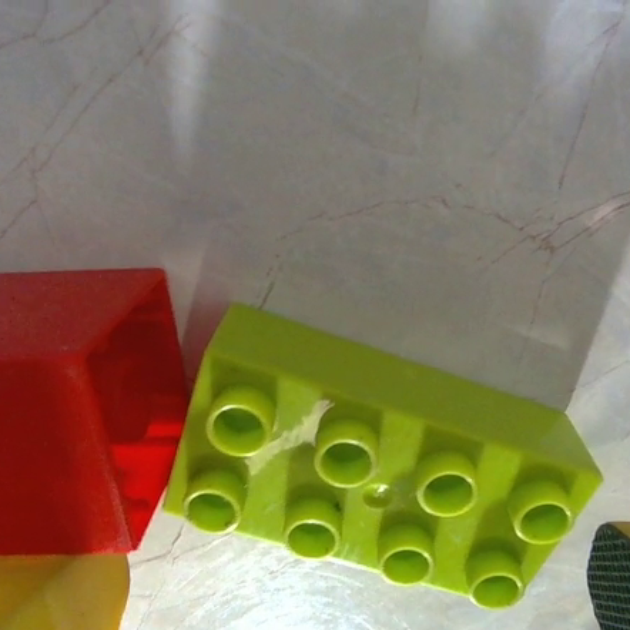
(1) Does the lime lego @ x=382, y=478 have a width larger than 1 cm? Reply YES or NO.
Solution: YES
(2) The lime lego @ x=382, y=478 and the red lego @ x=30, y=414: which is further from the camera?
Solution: The lime lego, I'd say.
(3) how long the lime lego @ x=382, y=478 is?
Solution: Around 2.4 in long.
